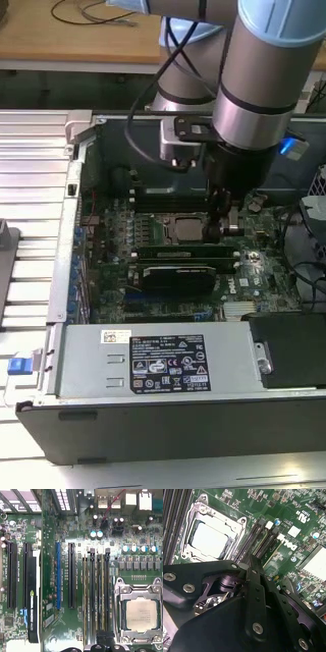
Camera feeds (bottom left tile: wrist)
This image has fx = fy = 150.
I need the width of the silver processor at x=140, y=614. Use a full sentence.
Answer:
In reality, the silver processor at x=140, y=614 is 44 millimeters wide.
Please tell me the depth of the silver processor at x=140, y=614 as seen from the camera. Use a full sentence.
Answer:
The silver processor at x=140, y=614 has a depth from the camera of 204 millimeters.
